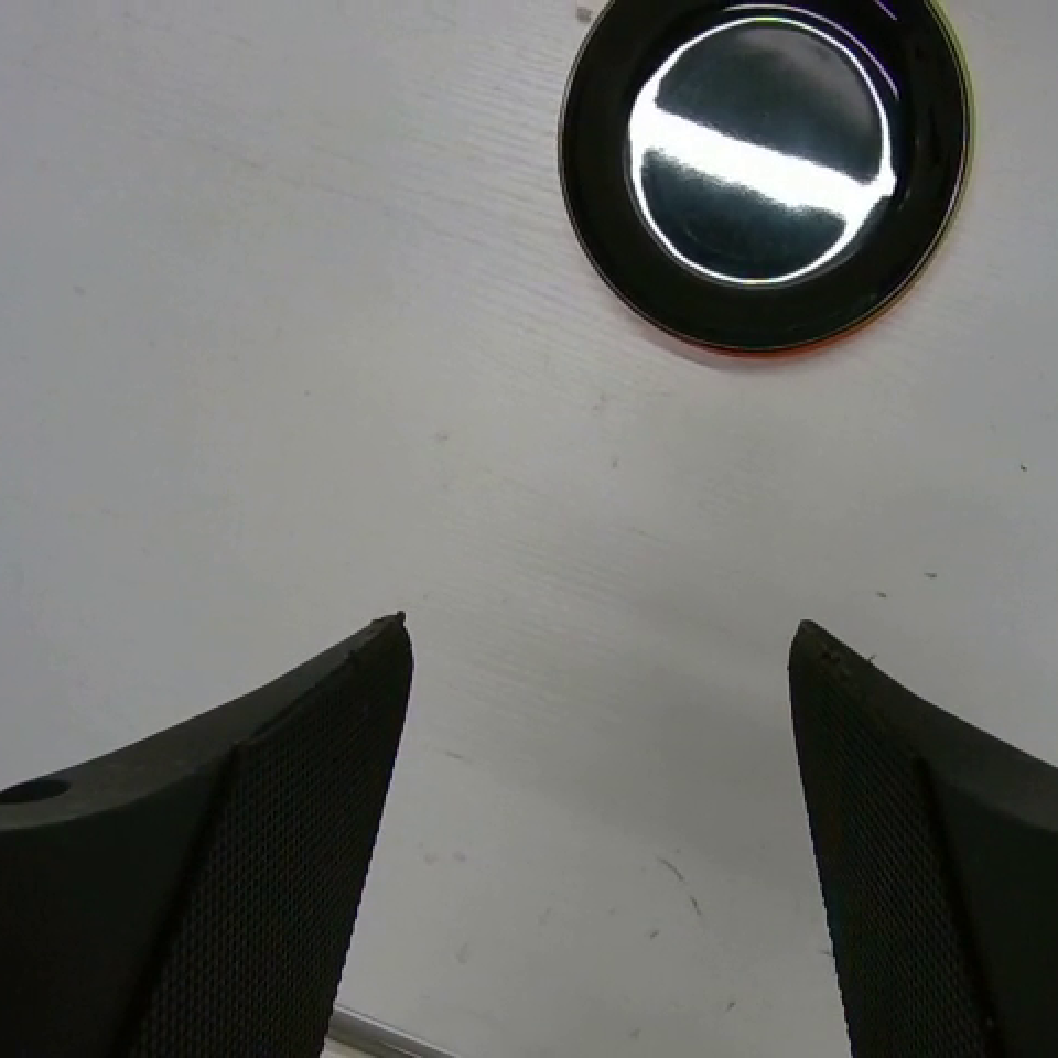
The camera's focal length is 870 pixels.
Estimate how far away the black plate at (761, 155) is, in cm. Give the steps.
True size ≈ 15.0 cm
Edge pixels: (563, 176), (962, 176)
Size in pixels = 962 - 563 = 399 px
Distance = focal length * true size / size in pixels = 870 * 15.0 / 399 = 32.7 cm
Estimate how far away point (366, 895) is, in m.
0.43
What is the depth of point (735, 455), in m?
0.36
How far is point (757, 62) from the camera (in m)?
0.33
